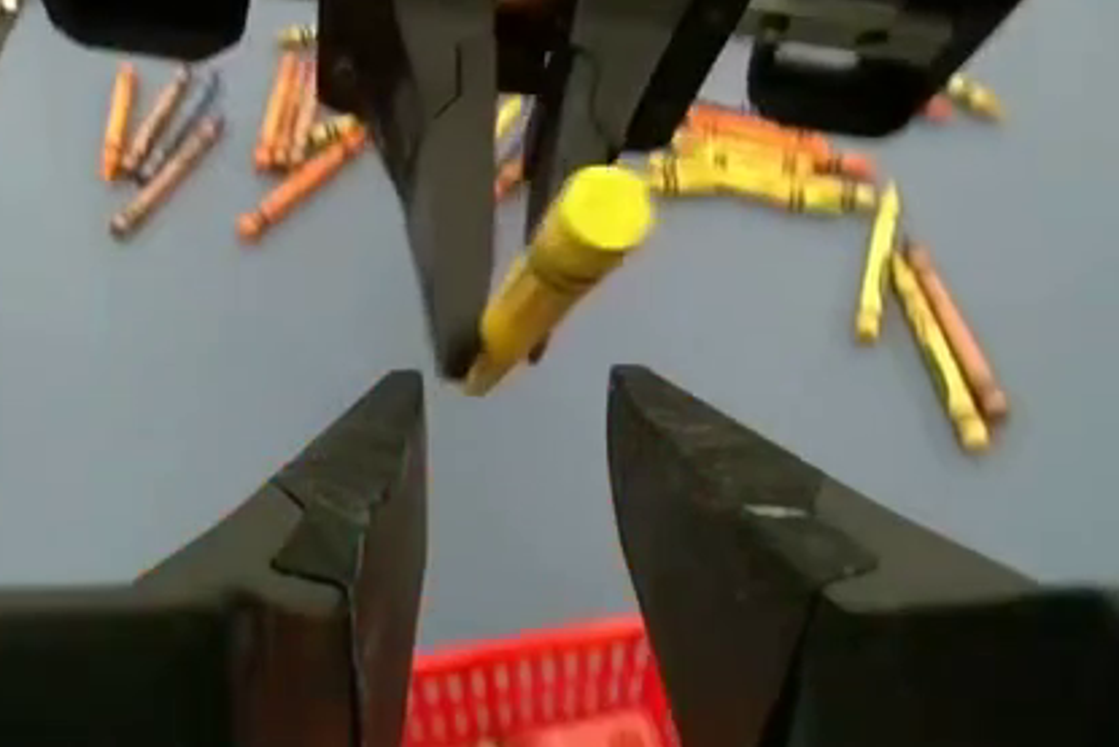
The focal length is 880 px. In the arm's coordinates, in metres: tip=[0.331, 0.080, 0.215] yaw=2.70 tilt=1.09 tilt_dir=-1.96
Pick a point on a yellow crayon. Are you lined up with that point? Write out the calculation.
Yellow crayon: pixel (934, 346)
Where the gripper would land if it went straight down: below the picture
Error right in the picture ≈ 0.176 m
Error up in the picture ≈ 0.155 m
Picture right, in the arm's axes = (cos(yaw), sin(yaw)) = (cos(2.70), sin(2.70)) = (-0.904, 0.427)
Picture up, in the arm's axes = (-sin(yaw), cos(yaw)) = (-0.427, -0.904)
Move = error right × picture right + error up × picture up = 0.176 × (-0.904, 0.427) + 0.155 × (-0.427, -0.904) = (-0.225, -0.065) m
New position = tip + move = (0.331, 0.080) + (-0.225, -0.065) = (0.106, 0.015) m
Distance to move = √((-0.225)² + (-0.065)²) = 0.234 m
Lined up (within 0.02 m)? 0.234 ≥ 0.02, so no
